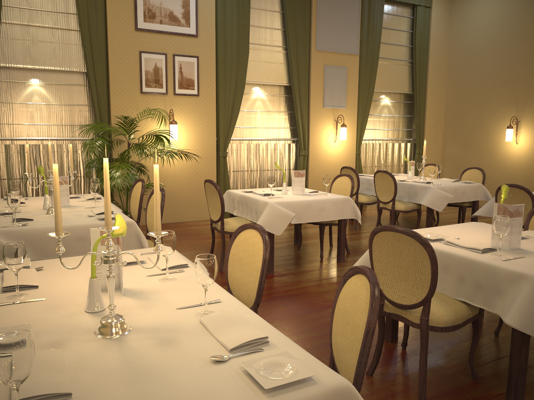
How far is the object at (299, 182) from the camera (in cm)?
520.1
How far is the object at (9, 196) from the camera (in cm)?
467.6
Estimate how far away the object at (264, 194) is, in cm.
518.1
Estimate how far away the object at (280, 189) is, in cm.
558.2
